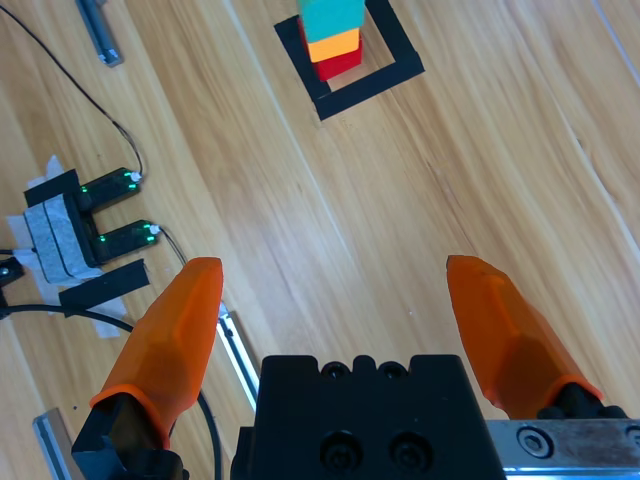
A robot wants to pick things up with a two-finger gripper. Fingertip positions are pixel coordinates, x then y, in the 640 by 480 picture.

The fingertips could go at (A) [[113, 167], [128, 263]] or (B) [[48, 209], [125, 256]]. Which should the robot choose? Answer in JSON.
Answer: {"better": "A", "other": "too_narrow"}

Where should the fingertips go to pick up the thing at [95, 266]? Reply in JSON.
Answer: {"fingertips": [[65, 191], [107, 275]]}

